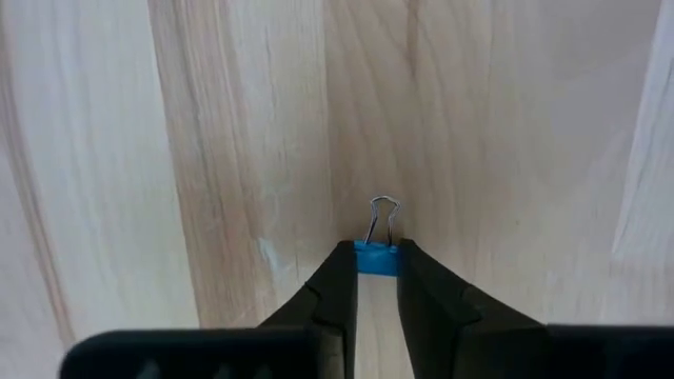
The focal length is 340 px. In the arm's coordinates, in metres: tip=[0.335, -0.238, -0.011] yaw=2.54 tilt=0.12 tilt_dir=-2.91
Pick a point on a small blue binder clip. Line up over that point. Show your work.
Small blue binder clip: pixel (376, 256)
Going straight down, the gripper lands at: (371, 252)
Gap right in the picture ≈ 0.000 m
Gap up in the picture ≈ 0.002 m
Picture right, in the arm's axes = (cos(yaw), sin(yaw)) = (cos(2.54), sin(2.54)) = (-0.824, 0.566)
Picture up, in the arm's axes = (-sin(yaw), cos(yaw)) = (-0.566, -0.824)
Move = gap right * picture right + gap up * picture up = 0.000 * (-0.824, 0.566) + 0.002 * (-0.566, -0.824) = (-0.001, -0.002) m
New position = tip + move = (0.335, -0.238) + (-0.001, -0.002) = (0.334, -0.240) m
Length of the move = sqrt((-0.001)^2 + (-0.002)^2) = 0.002 m
Already lined up (within 0.02 m)? 0.002 < 0.02, so yes
